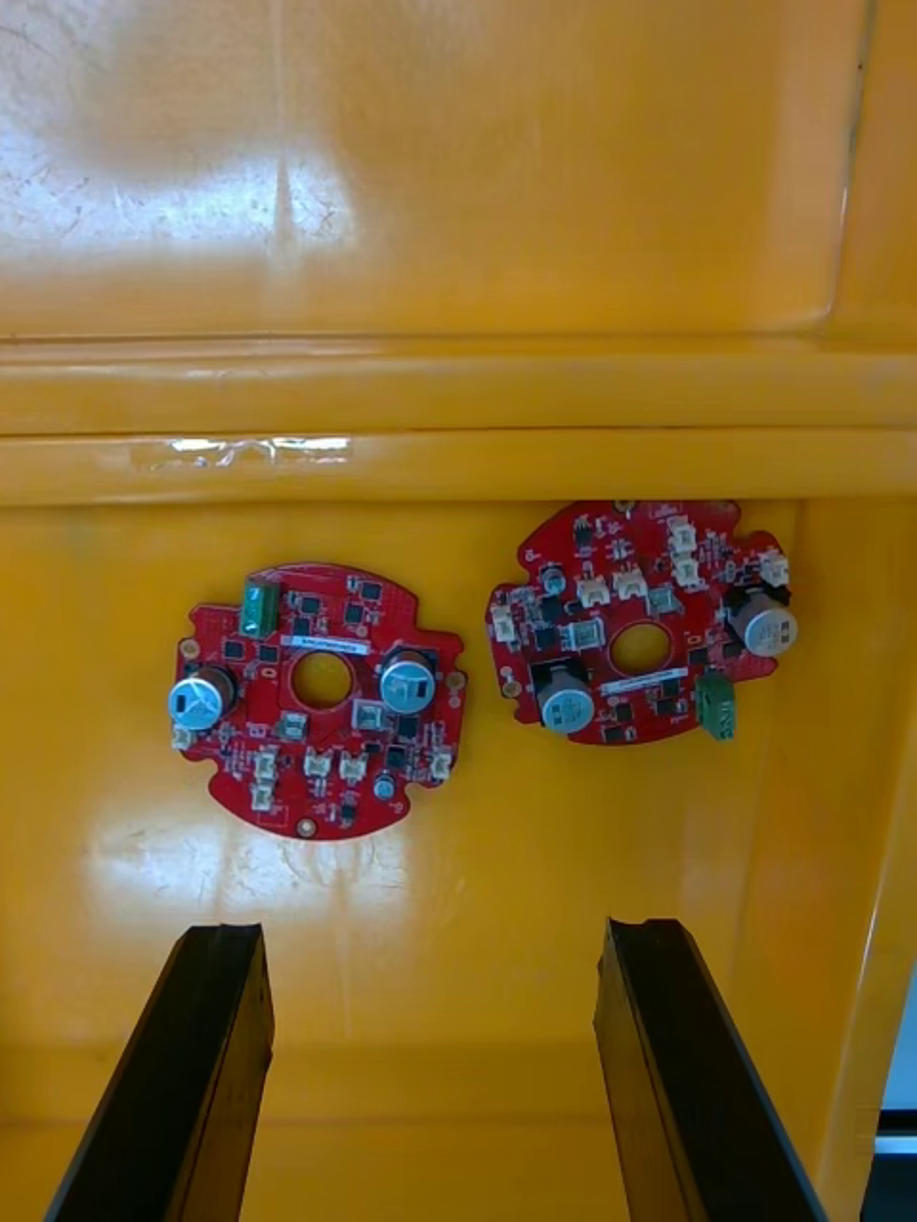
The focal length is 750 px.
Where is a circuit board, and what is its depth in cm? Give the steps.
Pixel: (268, 757)
Edge pixels: (176, 681), (462, 722)
Apparent size = sqrt((462 - 176)^2 + (722 - 681)^2) = 289 px
Actual size: about 8.8 cm
Distance from the camera = focal length * actual size / apparent size = 750 * 8.8 / 289 = 22.8 cm
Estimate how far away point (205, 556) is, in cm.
23.2
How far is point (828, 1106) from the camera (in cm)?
22.1
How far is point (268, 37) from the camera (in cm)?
19.0
